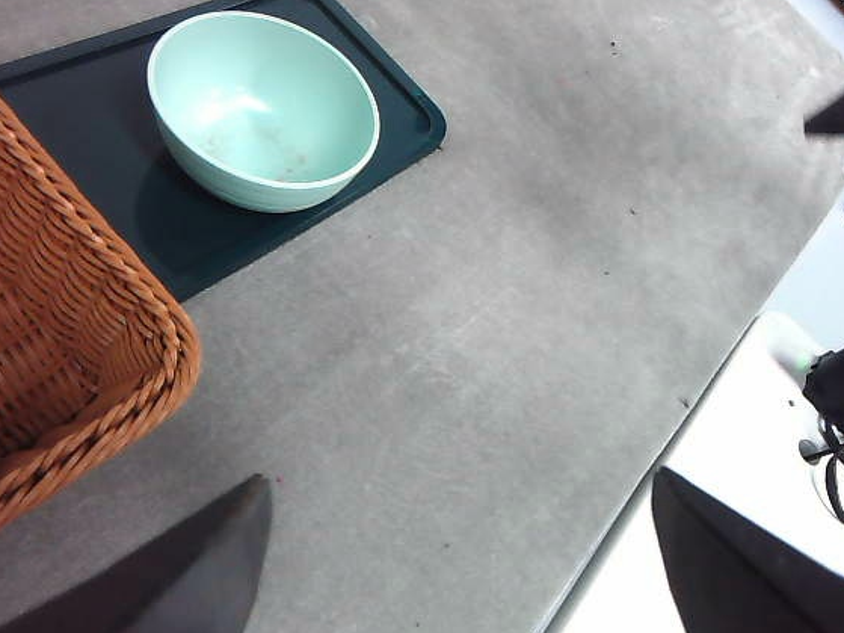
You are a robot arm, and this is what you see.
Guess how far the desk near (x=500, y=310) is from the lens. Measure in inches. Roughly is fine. 17 in.
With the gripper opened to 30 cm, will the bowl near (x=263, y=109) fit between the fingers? Yes.
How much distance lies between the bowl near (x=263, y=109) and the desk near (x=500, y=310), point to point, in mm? 193 mm.
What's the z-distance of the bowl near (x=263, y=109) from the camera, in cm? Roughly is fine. 42 cm.
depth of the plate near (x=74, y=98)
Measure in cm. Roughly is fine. 38 cm.
